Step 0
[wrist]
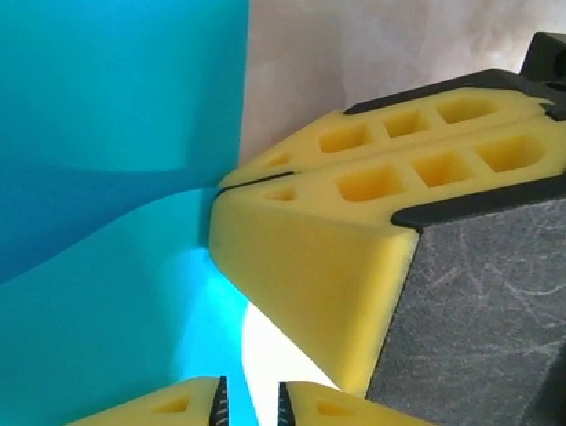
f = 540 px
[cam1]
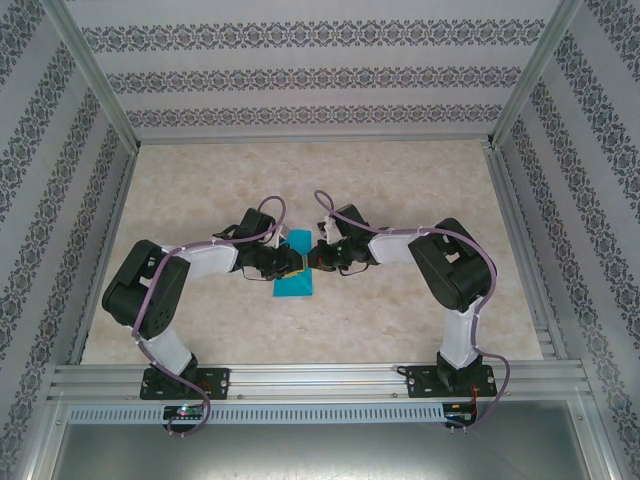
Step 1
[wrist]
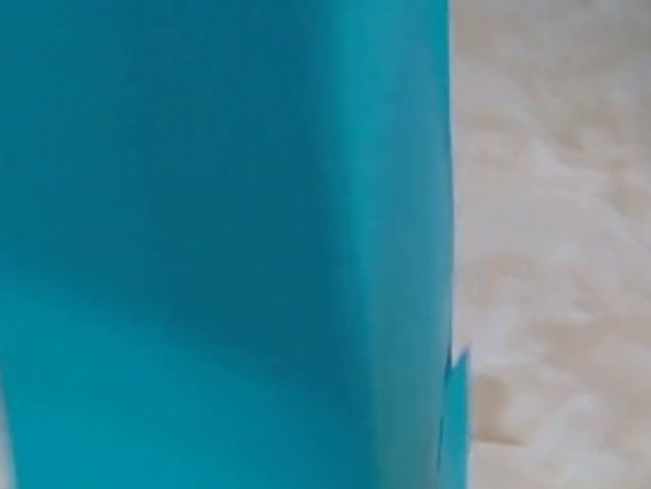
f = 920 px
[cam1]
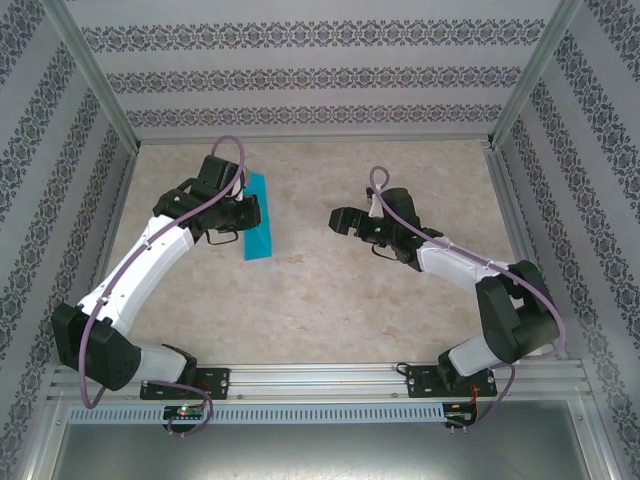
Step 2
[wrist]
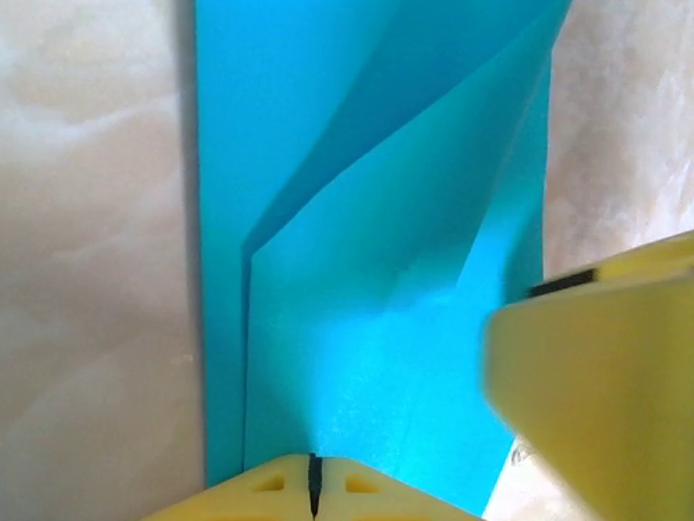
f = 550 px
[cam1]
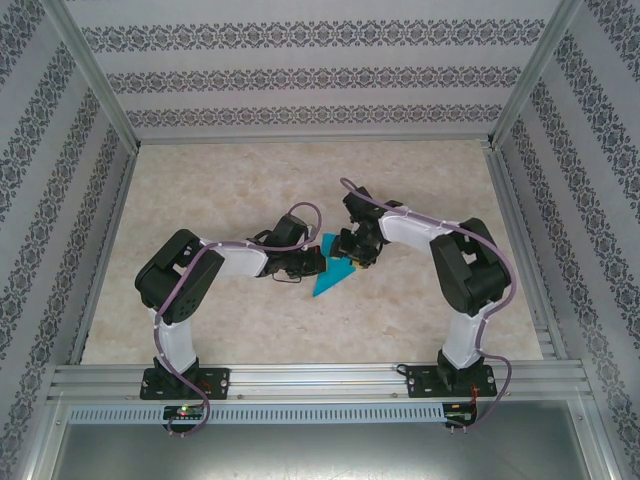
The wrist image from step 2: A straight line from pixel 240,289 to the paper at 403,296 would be 3.7 cm long.
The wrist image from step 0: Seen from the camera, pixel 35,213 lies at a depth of 8.4 cm.
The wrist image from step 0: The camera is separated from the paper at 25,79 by 7.7 cm.
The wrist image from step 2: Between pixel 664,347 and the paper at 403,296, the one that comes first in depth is pixel 664,347.
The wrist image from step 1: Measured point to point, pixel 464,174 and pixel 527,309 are 5.3 cm apart.
